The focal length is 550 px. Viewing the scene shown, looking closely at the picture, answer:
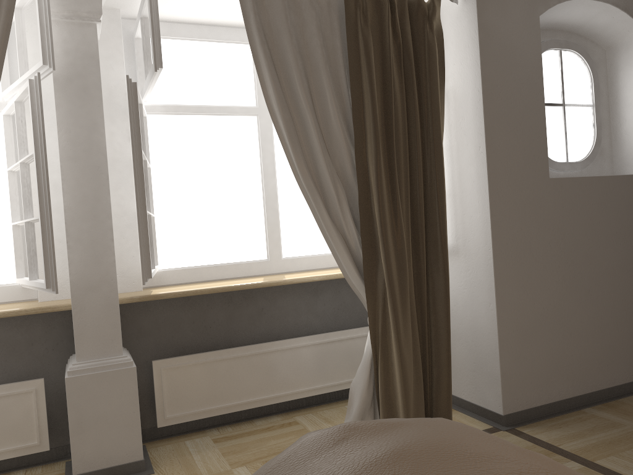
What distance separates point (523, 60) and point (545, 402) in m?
1.79

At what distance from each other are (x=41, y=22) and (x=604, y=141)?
3164 millimetres

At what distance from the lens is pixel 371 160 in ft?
8.36

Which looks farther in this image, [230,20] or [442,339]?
[230,20]

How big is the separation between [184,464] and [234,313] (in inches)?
33.5

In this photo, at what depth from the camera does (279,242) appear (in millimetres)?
3369

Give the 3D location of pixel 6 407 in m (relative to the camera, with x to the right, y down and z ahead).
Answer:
(-1.46, 0.80, 2.59)

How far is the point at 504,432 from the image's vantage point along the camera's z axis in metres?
2.71

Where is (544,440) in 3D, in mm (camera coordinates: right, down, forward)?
(1069, 953, 2573)

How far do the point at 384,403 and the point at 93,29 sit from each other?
2.20 meters

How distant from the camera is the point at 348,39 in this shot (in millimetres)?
2563

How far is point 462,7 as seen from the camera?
282 centimetres

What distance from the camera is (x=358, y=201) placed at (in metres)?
2.58

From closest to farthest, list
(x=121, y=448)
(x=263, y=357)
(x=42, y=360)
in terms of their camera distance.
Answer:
(x=121, y=448) < (x=42, y=360) < (x=263, y=357)

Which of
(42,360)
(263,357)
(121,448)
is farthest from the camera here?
(263,357)

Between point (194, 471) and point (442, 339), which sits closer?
point (194, 471)

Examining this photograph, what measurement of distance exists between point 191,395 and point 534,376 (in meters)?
1.80

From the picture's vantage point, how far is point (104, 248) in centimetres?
252

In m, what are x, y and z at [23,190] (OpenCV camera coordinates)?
(-1.34, -0.21, 2.51)

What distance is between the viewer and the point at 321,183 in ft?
8.52

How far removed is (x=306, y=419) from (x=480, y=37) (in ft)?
7.31

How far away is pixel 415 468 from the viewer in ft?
1.35

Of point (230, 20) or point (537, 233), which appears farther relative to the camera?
point (230, 20)
